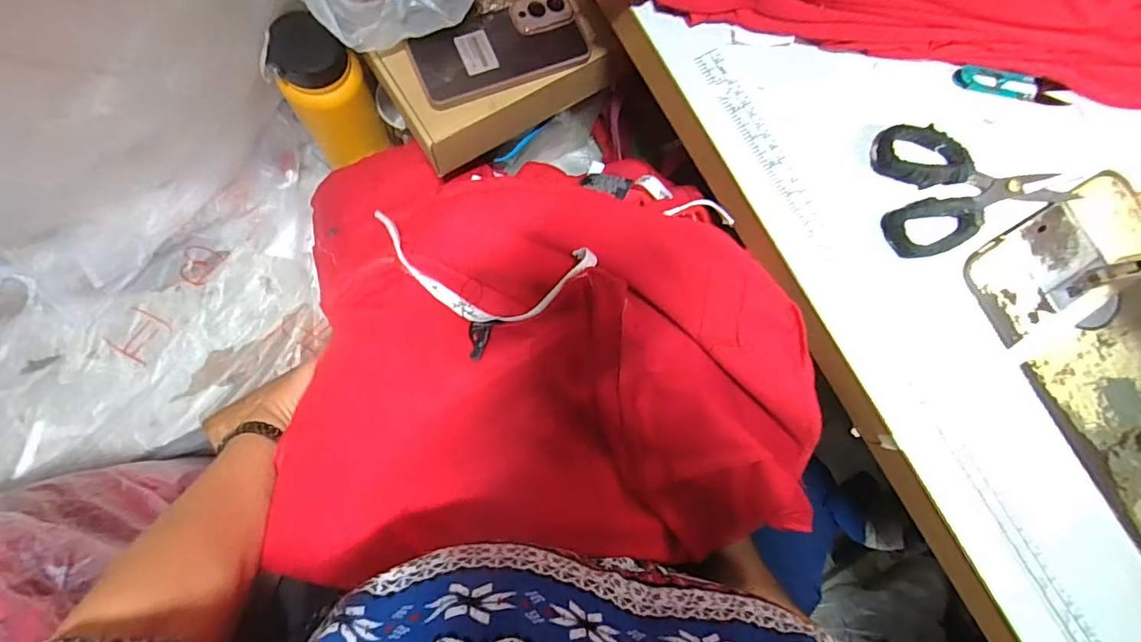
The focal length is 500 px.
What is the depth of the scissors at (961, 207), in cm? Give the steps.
Edges: (876, 174), (1059, 174)
Actual size across the view ≈ 13.9 cm
Size in the image = 1059 − 876 = 183 px
Distance from the camera = focal length × actual size ÷ size in the image = 500 × 13.9 ÷ 183 = 38.0 cm
